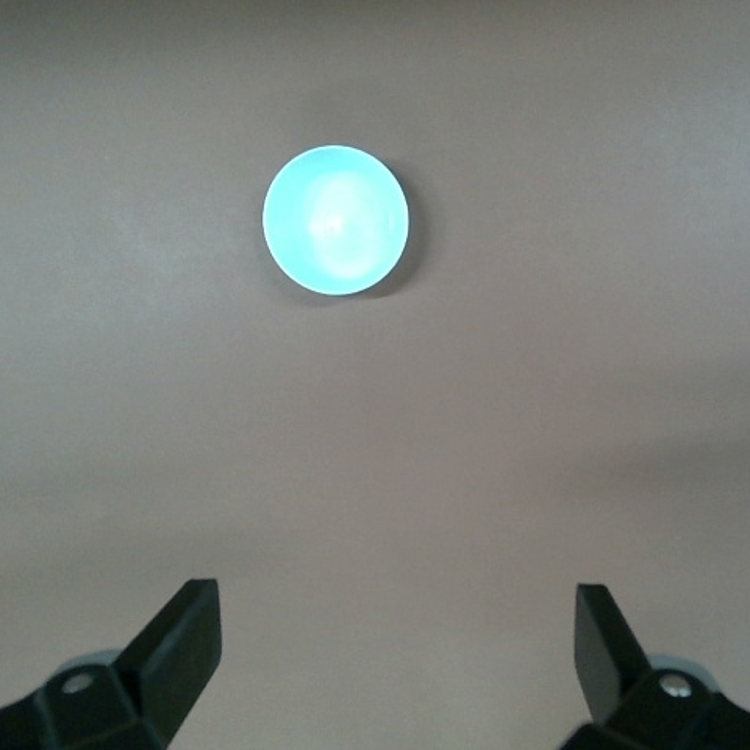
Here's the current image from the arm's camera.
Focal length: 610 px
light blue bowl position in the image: [333, 219]
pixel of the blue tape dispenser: No blue tape dispenser in view.
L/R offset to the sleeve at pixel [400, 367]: Not in view.
